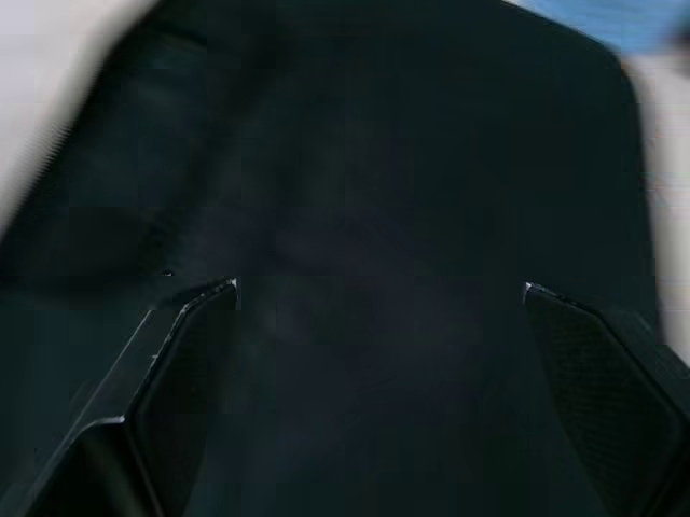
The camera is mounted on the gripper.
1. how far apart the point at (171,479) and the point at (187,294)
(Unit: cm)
~3.1 centimeters
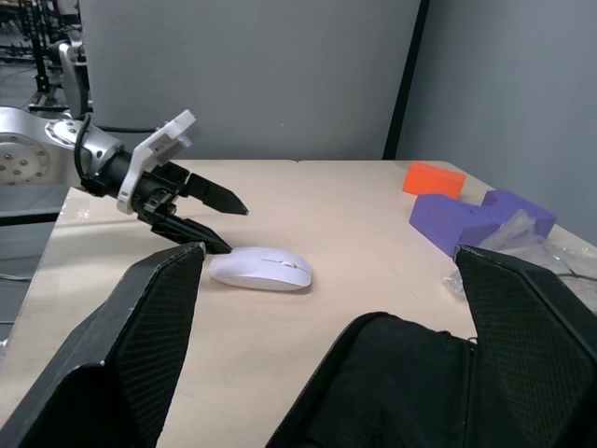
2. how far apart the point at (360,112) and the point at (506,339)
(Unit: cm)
~82.7 centimeters
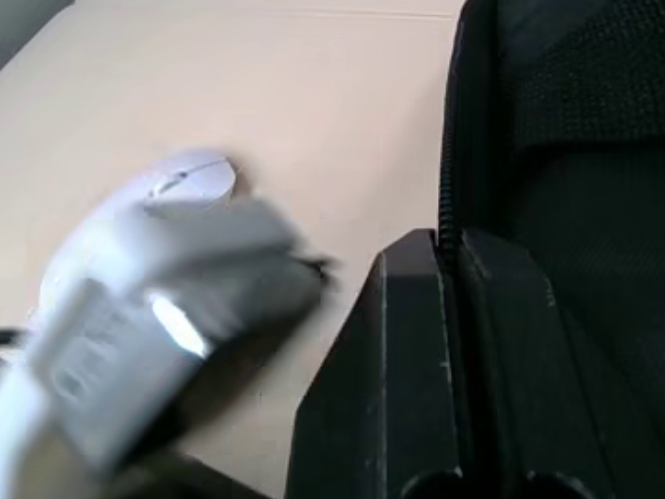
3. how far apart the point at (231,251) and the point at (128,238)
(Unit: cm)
~1.6 centimeters
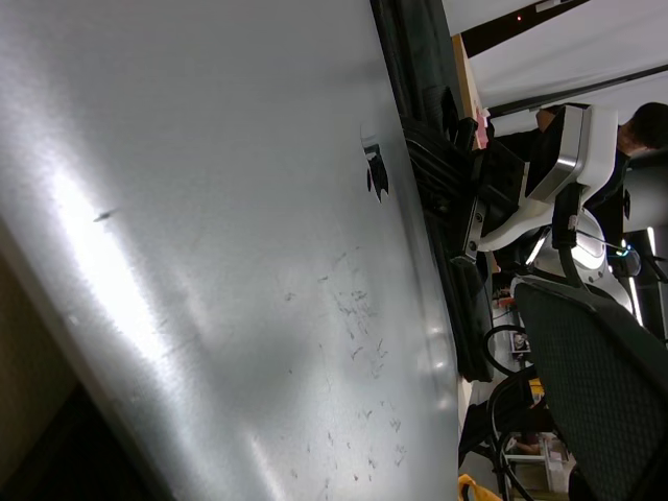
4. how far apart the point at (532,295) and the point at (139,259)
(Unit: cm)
~8.2 centimeters
